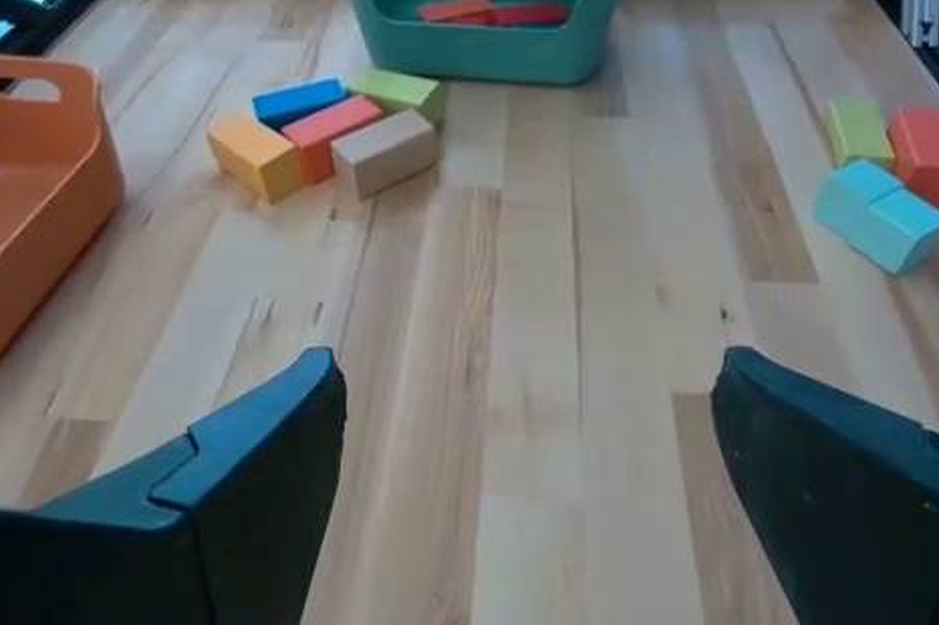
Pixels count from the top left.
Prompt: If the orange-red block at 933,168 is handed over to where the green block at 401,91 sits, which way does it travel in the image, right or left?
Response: left

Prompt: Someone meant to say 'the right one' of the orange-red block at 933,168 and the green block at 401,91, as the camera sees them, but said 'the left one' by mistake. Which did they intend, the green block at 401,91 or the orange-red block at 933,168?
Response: the orange-red block

